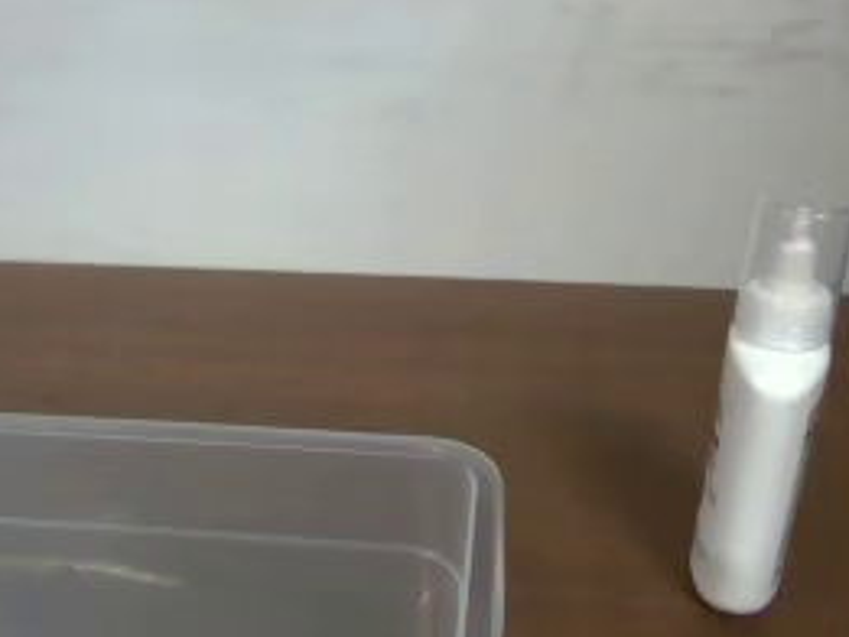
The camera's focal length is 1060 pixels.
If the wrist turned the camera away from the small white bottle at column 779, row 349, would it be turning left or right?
left
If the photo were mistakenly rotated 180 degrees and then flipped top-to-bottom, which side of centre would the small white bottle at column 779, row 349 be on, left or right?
left
